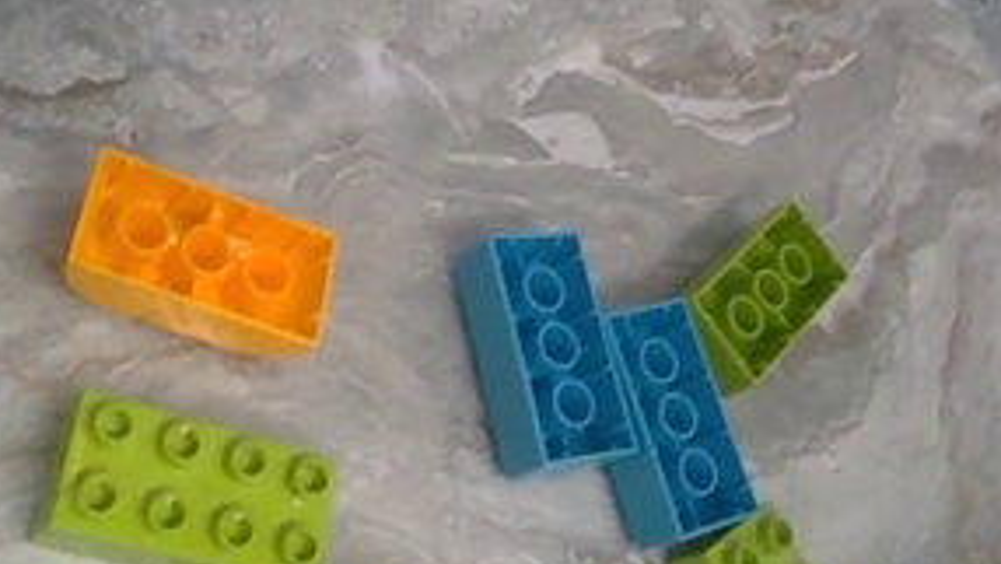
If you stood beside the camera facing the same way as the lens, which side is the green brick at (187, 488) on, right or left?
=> left
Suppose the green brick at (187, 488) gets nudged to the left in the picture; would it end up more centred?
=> no
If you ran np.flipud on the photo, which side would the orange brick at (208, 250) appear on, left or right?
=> left
